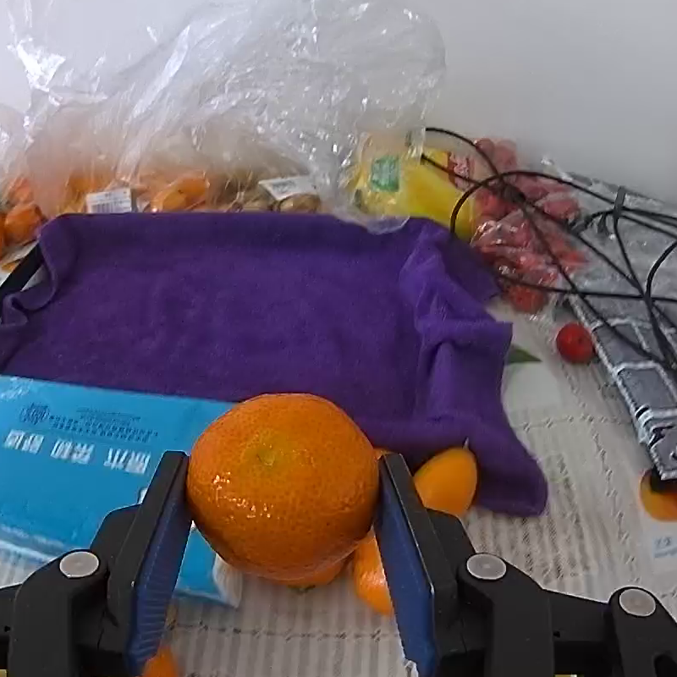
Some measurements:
**Question:** From the camera's view, would pushing the bigger orange at [283, 486] on its left side make it slide toward the small red fruit at [575, 344]?
**Answer:** Yes.

**Question:** A hand reaching in from which edge of the photo is less likely to knock the purple towel at [222, 306], right or left?
**Answer:** Right.

**Question:** Using a camera frame where z increases straight out from the lens, is the z value of the bigger orange at [283, 486] smaller than that of the small red fruit at [575, 344]?
**Answer:** Yes.

**Question:** Which has less clearance from the photo's bottom edge, the small red fruit at [575, 344] or the bigger orange at [283, 486]?
**Answer:** The bigger orange.

**Question:** With the photo rotated by two full turns, is the bigger orange at [283, 486] to the right or left of the small red fruit at [575, 344]?
**Answer:** Left.

